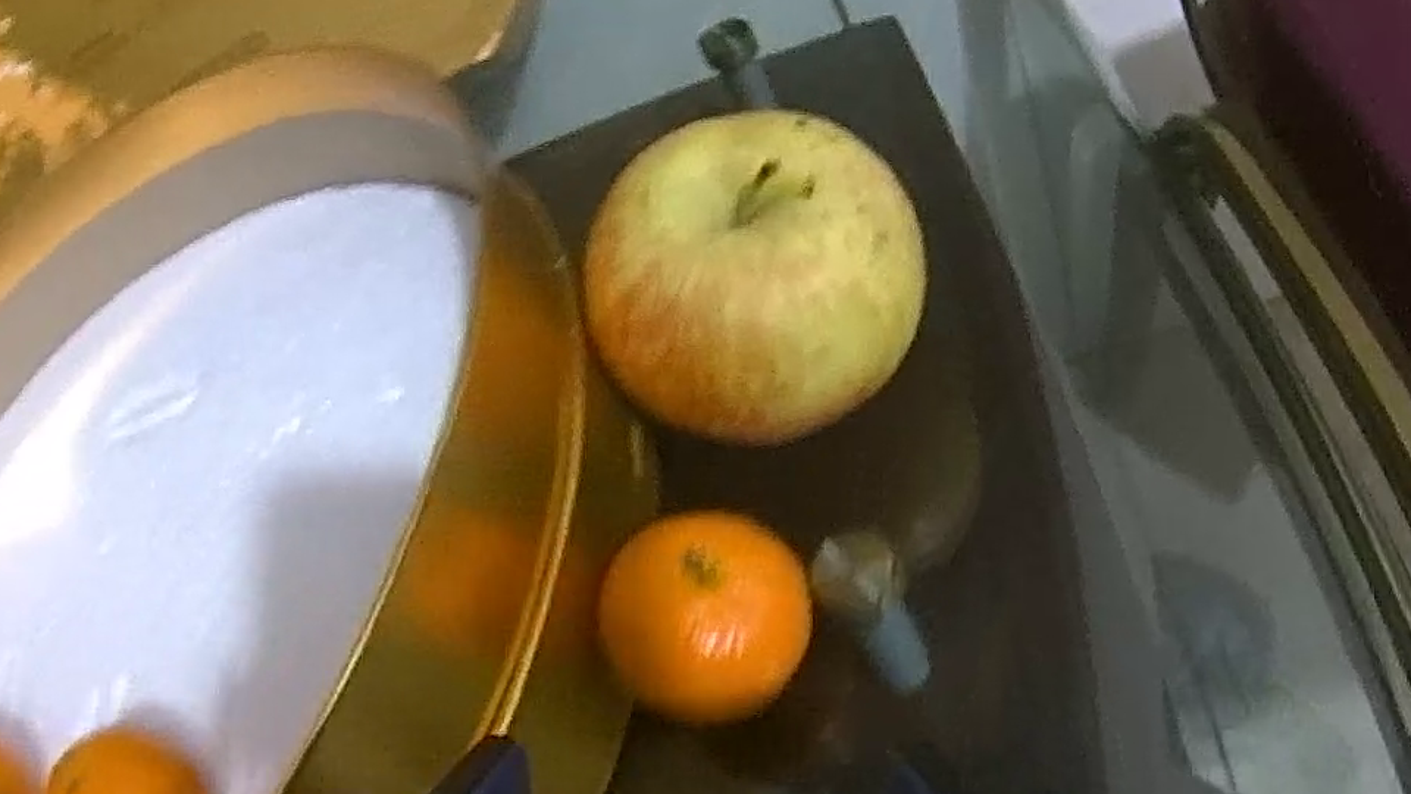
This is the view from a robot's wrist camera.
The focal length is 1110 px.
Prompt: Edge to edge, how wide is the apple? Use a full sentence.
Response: The apple is approximately 75 millimeters in width.

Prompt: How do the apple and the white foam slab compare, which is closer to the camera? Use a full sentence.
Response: Between the apple and the white foam slab, the one that comes first in depth is the apple.

